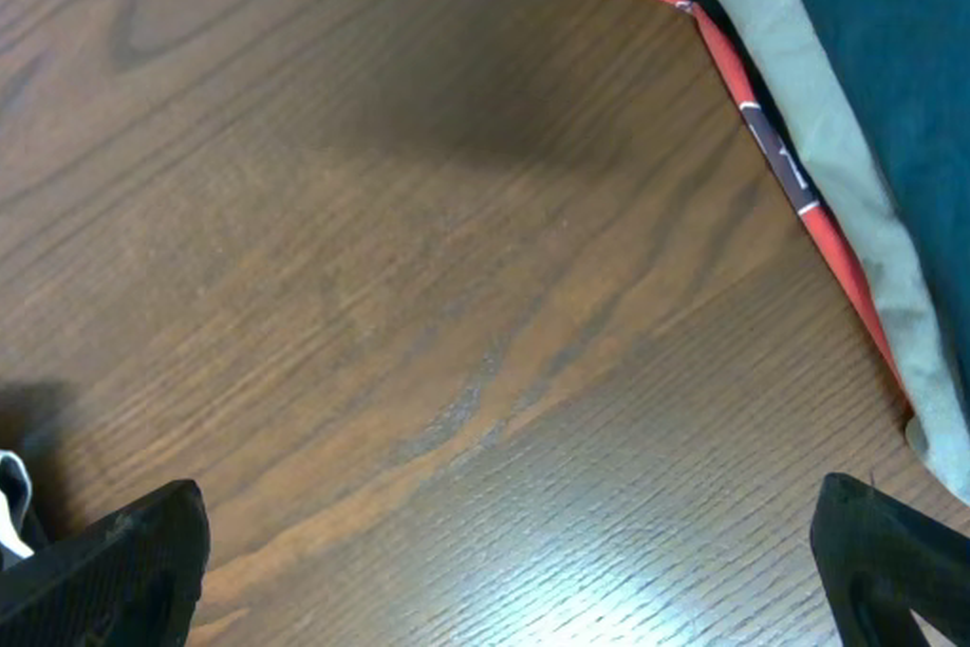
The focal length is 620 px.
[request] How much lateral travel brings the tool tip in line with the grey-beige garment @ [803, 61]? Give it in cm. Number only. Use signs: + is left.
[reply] -9.9
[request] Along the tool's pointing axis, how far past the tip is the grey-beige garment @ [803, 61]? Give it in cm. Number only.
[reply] 15.0
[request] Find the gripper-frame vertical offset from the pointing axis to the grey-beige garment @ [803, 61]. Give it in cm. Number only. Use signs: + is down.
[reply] -6.0
